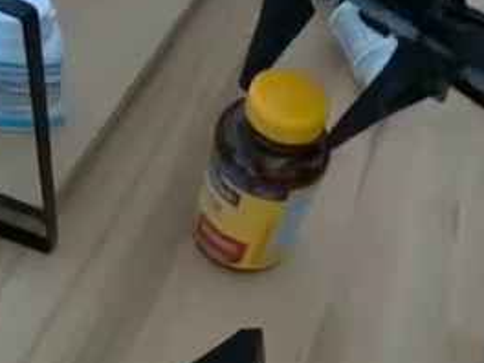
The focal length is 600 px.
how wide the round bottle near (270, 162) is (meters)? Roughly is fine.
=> 0.06 meters
